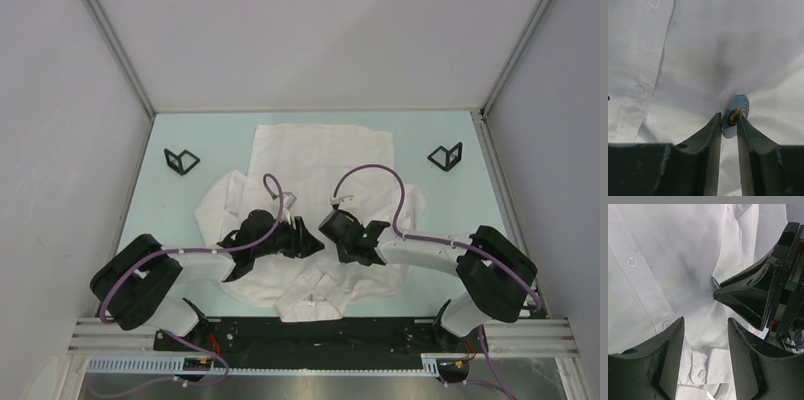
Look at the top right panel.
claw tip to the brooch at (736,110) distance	0.4 in
